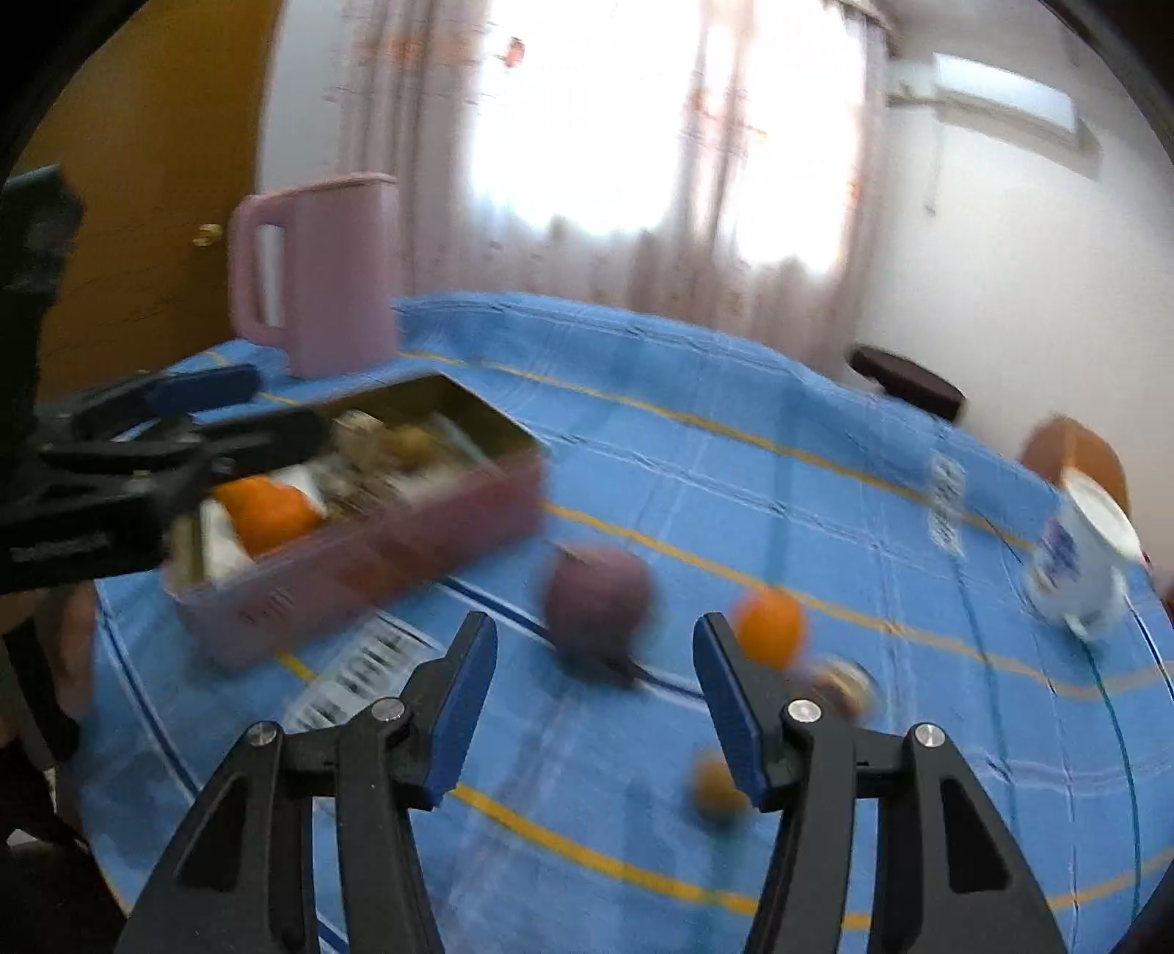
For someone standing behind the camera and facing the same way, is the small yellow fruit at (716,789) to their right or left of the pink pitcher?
right
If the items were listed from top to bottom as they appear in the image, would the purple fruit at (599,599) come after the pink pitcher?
yes
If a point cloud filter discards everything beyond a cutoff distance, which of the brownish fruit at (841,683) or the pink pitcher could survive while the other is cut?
the brownish fruit
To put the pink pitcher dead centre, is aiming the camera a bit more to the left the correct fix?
yes
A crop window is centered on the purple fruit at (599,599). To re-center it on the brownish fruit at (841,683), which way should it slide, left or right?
right
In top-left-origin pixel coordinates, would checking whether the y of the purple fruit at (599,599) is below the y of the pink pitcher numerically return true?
no
